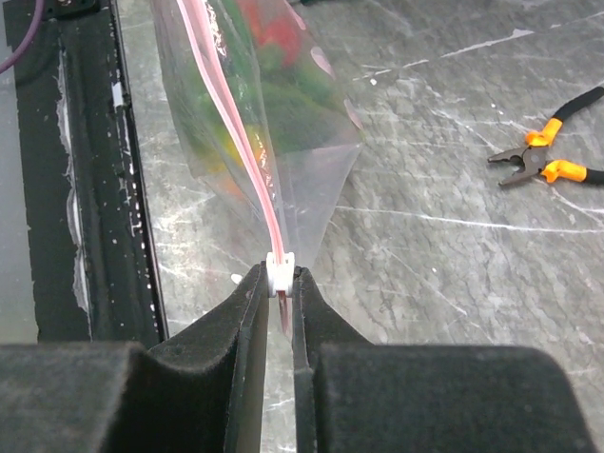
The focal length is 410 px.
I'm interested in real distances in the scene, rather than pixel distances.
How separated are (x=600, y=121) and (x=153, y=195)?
44.7cm

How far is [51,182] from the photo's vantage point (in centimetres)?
42.1

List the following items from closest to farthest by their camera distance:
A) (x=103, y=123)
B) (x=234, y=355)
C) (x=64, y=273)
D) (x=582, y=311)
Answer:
(x=234, y=355), (x=582, y=311), (x=64, y=273), (x=103, y=123)

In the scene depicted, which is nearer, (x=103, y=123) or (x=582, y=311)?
(x=582, y=311)

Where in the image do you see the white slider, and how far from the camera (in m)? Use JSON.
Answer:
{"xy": [280, 265], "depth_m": 0.138}

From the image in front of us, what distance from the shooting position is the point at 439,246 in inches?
15.05

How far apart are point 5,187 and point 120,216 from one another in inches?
5.25

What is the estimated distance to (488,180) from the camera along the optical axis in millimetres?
395

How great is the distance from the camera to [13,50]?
0.468 meters

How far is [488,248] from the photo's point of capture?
14.91 inches

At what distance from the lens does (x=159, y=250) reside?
39.9cm

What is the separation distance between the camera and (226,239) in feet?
1.304

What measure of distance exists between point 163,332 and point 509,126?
0.388m

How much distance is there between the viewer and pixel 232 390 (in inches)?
2.80

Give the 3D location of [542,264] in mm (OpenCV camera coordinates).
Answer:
(216, 34, 372)

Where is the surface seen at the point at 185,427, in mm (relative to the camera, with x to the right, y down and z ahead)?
(-15, 26, 53)

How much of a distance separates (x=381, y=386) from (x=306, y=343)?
51mm

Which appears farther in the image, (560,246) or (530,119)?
(530,119)
